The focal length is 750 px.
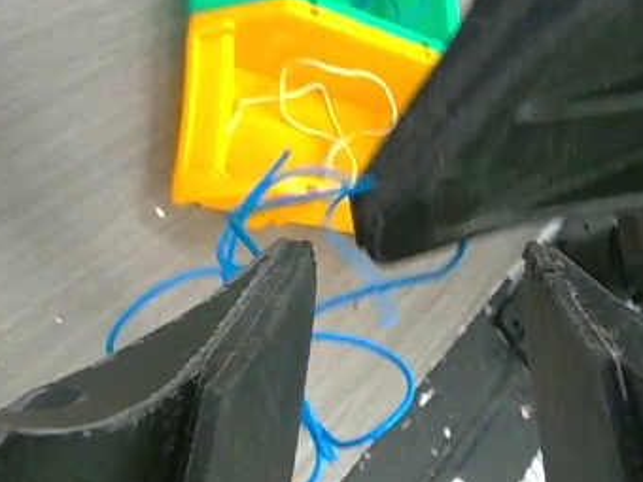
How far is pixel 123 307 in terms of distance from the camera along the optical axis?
419 mm

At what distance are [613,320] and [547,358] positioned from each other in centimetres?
2.1

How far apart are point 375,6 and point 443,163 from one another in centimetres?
47.9

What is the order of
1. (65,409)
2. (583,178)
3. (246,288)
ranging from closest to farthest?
(65,409) → (246,288) → (583,178)

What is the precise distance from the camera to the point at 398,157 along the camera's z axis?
0.13m

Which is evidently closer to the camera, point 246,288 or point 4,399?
point 246,288

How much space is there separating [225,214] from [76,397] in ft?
1.28

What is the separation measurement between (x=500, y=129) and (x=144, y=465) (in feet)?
0.28

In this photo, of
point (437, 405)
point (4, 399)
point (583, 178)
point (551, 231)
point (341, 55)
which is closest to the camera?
point (583, 178)

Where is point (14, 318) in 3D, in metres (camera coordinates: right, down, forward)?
(-0.147, 0.036, 0.391)

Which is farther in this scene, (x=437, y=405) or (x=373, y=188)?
(x=437, y=405)

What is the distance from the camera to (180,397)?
3.02 inches

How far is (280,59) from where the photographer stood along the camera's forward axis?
0.47 metres

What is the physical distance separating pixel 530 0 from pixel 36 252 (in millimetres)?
338

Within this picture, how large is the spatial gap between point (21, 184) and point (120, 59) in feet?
0.32

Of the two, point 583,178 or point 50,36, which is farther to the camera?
point 50,36

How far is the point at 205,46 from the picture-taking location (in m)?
0.44

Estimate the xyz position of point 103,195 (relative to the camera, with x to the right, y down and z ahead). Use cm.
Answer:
(-11.8, -2.6, 42.8)

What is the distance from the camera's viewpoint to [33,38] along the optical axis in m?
0.43

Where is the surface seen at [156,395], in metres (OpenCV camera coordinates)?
(-0.015, 0.014, 0.075)

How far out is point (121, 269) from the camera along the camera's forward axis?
16.70 inches

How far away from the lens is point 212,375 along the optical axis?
0.281 ft

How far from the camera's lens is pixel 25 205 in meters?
0.41
